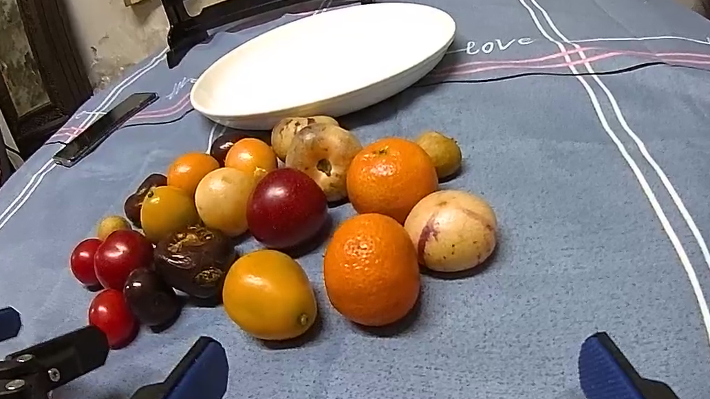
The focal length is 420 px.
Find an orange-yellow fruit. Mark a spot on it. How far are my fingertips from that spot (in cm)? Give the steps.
Where the fingertips would meet: pixel (409, 335), depth ≈ 12.9 cm
Orange-yellow fruit: pixel (370, 263), depth ≈ 15.2 cm
Ahead = object depth - fingertip depth = 15.2 - 12.9 = 2.3 cm
Right of the fingertips ≈ -1.4 cm
Down from the fingertips ≈ -2.0 cm
Total distance = sqrt(ahead^2 + right^2 + down^2) = sqrt(2.3^2 + (-1.4)^2 + (-2.0)^2) = 3.4 cm
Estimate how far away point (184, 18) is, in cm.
62.9
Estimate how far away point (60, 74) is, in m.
1.171
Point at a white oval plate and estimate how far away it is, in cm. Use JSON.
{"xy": [336, 62], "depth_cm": 40.0}
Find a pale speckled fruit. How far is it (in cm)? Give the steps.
Pixel: (450, 226)
Opposite edges: (437, 191), (470, 268)
Size in the image = sqrt((470 - 437)^2 + (268 - 191)^2) = 84 px
Real size ≈ 3.6 cm
Distance from the camera = focal length * real size / size in the image = 420 * 3.6 / 84 = 18.0 cm
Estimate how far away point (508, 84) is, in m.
0.307
